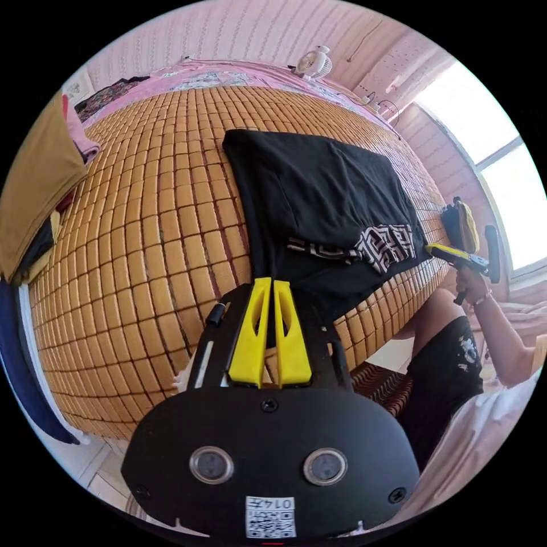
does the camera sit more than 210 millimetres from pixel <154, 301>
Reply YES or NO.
NO.
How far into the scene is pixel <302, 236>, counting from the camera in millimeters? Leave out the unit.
184
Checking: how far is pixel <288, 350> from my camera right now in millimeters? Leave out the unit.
71
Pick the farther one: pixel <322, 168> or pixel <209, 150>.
pixel <322, 168>
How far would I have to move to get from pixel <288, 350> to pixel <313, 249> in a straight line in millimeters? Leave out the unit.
144
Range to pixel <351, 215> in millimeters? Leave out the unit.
218
